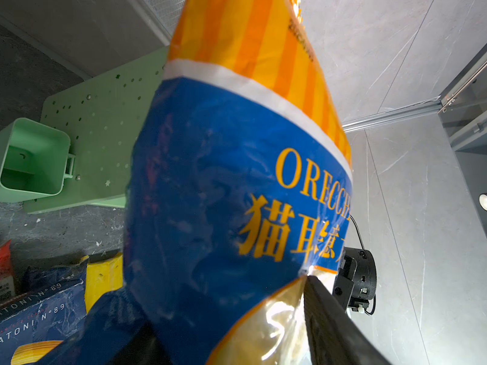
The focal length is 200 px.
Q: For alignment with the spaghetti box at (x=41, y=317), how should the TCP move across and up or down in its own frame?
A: Left by 25.7 centimeters, down by 18.0 centimeters.
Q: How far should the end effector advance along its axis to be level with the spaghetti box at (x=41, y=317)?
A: 9.6 centimeters.
